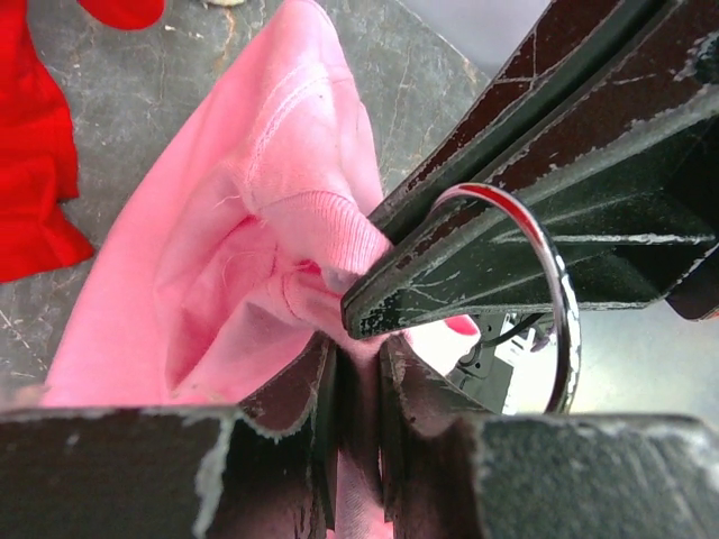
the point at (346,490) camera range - 11.0 cm
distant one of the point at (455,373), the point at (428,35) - the point at (428,35)
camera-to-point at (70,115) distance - 31.9 cm
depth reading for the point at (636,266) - 11.1 cm
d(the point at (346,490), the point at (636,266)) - 9.3 cm
